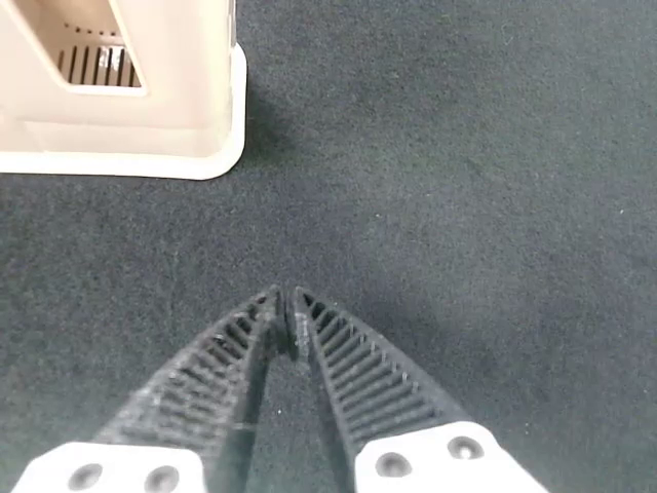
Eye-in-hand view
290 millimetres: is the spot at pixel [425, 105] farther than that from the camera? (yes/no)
No.
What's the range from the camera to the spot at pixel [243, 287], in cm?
17.2 centimetres.
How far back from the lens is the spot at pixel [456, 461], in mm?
77 millimetres.
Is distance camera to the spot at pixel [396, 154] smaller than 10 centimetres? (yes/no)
No.
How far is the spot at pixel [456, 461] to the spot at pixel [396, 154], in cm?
14.0 centimetres.
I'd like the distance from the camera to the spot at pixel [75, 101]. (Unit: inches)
5.3 inches.
